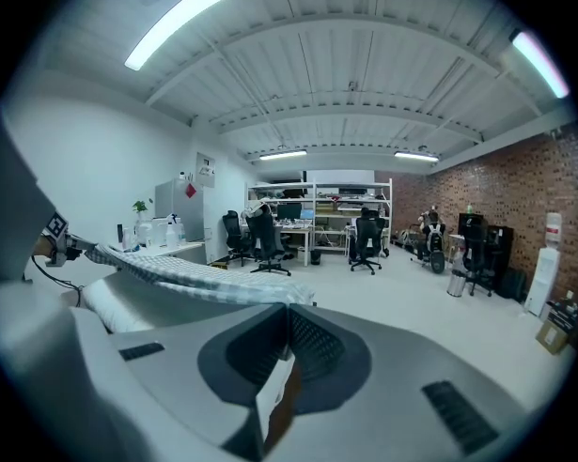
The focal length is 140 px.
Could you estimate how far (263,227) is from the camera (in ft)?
6.472

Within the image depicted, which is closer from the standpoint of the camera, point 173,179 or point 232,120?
point 173,179

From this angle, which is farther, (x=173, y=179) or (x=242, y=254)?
(x=242, y=254)

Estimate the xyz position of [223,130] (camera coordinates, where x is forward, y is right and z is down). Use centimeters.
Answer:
(232.6, -131.0, -203.1)

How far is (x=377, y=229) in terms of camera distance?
2209 millimetres

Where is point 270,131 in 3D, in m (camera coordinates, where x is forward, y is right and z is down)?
(2.716, -0.409, -2.178)

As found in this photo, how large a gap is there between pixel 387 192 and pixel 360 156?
1.825 m

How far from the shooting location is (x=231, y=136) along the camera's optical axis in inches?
108.62

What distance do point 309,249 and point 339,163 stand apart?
254.6 cm

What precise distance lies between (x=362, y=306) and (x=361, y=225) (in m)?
1.353

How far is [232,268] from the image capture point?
2516 millimetres

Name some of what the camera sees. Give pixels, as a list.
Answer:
- pillow (112, 304)
- cloth (201, 276)

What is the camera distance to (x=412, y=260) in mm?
2740

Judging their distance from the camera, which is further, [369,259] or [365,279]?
[369,259]

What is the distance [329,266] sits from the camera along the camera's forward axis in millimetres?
2664

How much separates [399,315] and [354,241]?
177.1 centimetres

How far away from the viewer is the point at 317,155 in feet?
12.252

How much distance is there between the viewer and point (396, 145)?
104.49 inches
